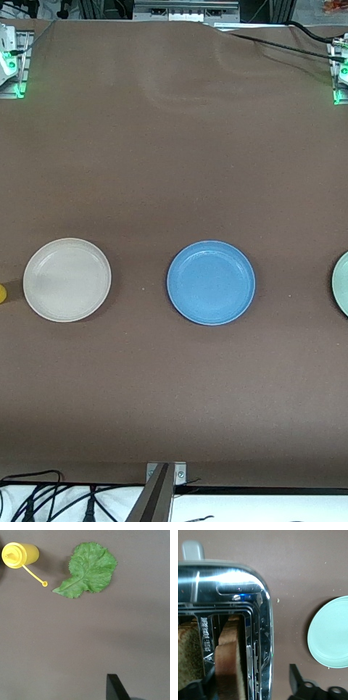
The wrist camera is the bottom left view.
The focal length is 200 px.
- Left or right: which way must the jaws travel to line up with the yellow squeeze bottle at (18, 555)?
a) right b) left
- b
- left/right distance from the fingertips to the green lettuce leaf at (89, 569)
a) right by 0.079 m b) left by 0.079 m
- a
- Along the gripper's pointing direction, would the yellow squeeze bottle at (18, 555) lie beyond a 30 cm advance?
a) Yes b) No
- b
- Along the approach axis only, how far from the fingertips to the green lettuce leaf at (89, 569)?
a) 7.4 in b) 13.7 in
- b
